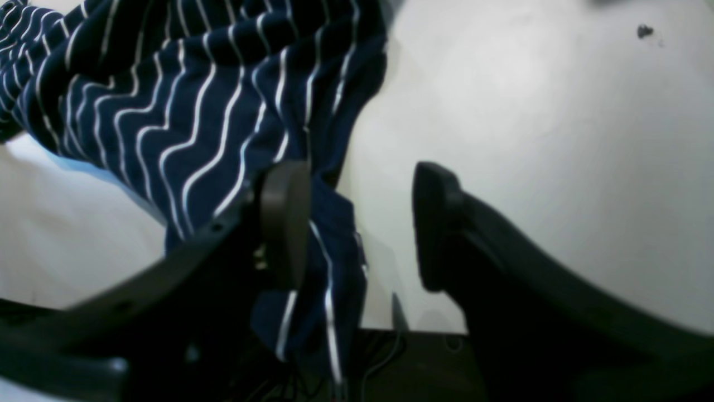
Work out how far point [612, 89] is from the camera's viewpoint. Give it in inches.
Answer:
about 7.4 inches
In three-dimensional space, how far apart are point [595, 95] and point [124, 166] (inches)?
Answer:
about 14.0 inches
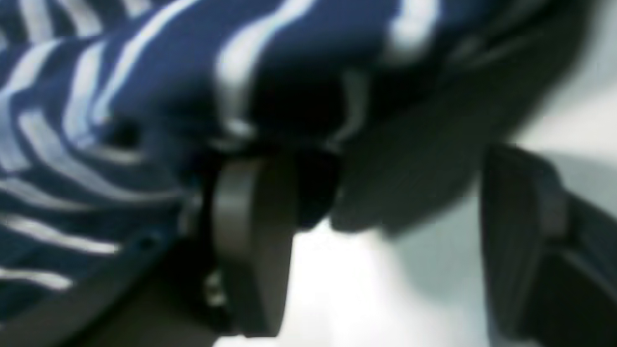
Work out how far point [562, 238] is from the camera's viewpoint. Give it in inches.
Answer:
about 2.8 inches
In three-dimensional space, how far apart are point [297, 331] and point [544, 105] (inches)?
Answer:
about 4.0 inches
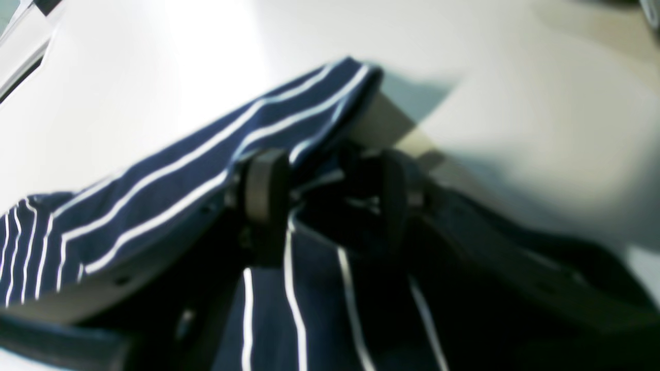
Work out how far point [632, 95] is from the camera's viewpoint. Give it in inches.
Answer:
about 4.7 inches
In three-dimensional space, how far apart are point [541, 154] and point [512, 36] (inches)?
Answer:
about 2.7 inches
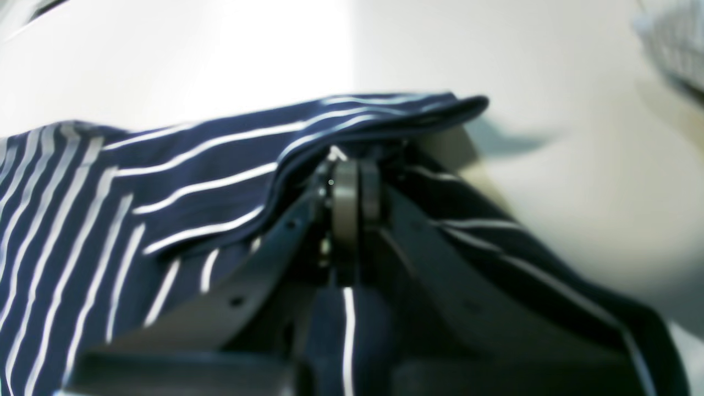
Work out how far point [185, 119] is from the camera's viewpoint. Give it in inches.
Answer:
about 8.7 inches
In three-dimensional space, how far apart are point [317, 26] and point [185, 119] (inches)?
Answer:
about 4.7 inches
